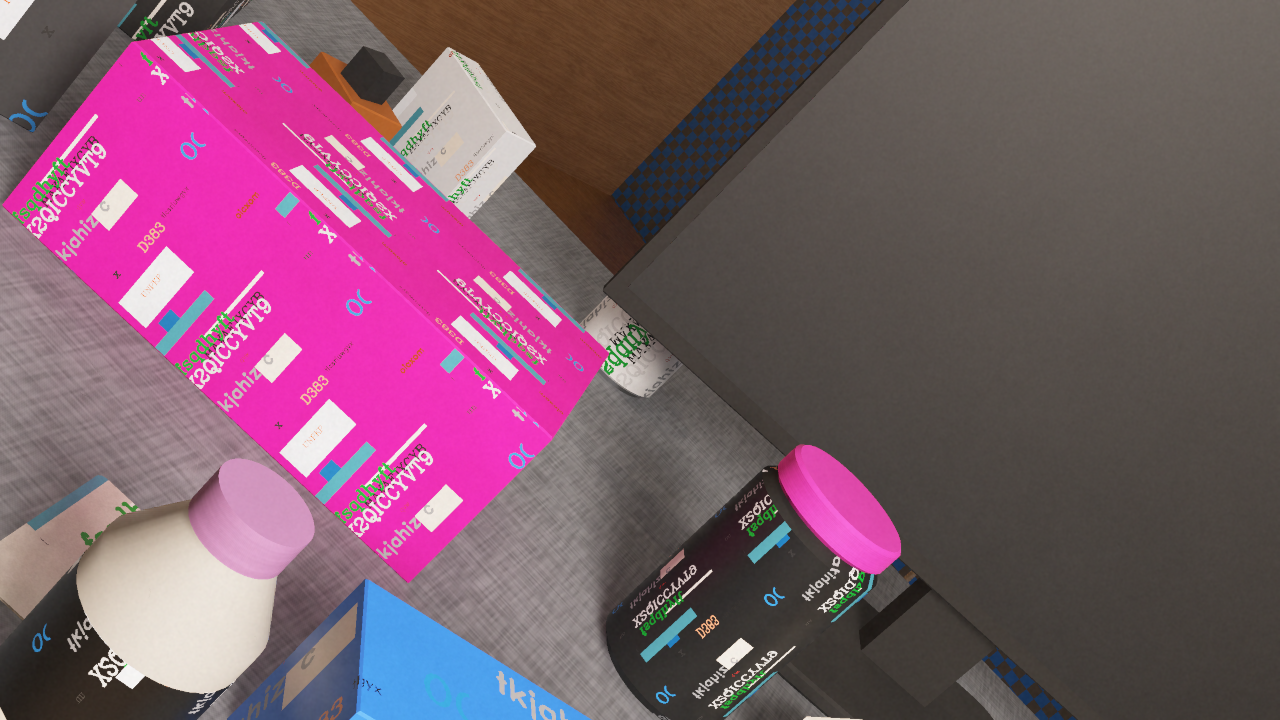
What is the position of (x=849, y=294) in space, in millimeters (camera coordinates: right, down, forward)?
(116, -36, 887)

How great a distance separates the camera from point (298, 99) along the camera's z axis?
70.9 centimetres

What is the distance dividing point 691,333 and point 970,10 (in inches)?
9.04

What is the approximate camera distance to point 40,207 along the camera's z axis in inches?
25.53

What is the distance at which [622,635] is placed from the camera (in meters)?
0.743

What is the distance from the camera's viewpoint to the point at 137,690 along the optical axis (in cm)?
40.8

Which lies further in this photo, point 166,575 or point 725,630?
point 725,630

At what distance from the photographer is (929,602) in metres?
0.957

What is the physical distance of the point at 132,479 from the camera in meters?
0.582

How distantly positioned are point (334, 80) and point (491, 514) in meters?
0.328

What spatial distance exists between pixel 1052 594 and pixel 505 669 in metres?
0.505

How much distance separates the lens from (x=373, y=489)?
658 millimetres

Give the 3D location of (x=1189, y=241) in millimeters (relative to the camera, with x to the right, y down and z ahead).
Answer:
(295, -64, 863)

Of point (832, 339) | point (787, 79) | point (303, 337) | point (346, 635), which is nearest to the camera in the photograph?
point (346, 635)

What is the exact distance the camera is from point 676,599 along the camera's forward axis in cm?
73.0

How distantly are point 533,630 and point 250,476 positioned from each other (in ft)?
1.038

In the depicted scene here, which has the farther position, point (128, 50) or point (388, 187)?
point (388, 187)

